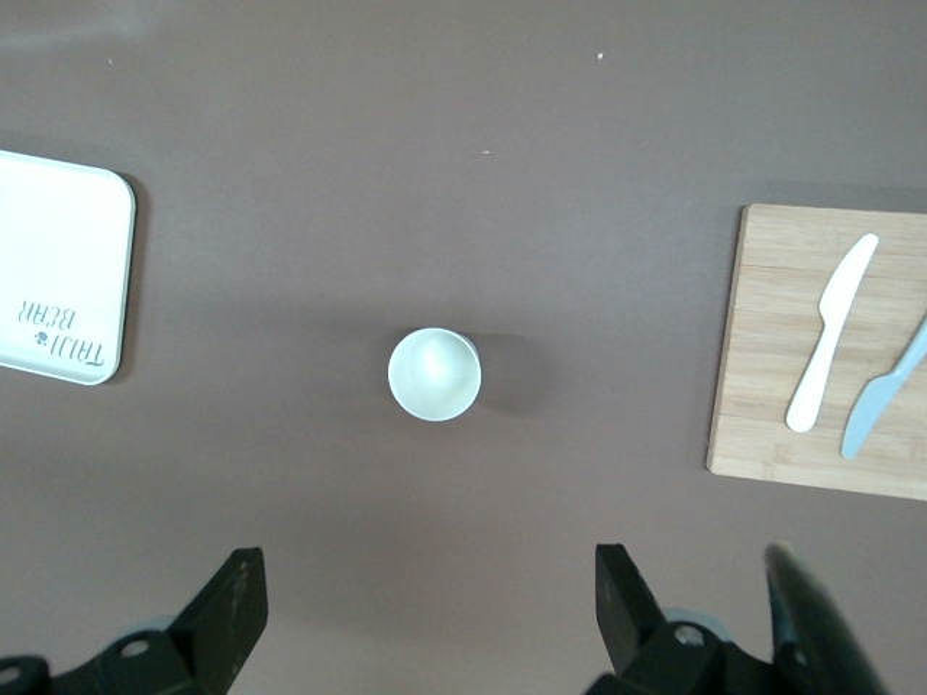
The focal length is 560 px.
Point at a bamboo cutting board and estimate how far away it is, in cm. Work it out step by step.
Location: (790, 252)
Edge pixels: (816, 485), (834, 210)
Size in pixels = sqrt((834 - 816)^2 + (485 - 210)^2) = 276 px
Actual size: about 23.6 cm
Depth = focal length * actual size / size in pixels = 560 * 23.6 / 276 = 47.9 cm
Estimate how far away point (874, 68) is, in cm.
45.8
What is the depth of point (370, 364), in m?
0.544
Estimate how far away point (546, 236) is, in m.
0.508
